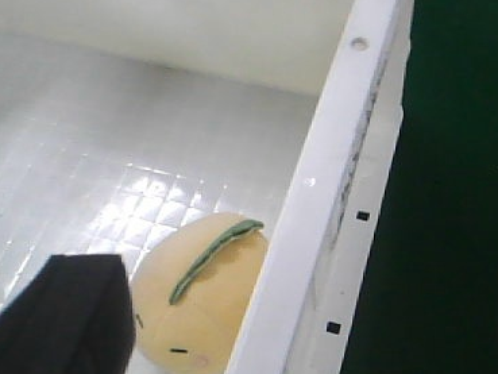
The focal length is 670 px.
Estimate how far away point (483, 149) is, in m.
0.420
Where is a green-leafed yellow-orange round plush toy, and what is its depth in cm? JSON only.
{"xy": [201, 292], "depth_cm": 32.6}
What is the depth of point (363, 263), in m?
0.376
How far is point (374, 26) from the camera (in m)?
0.234
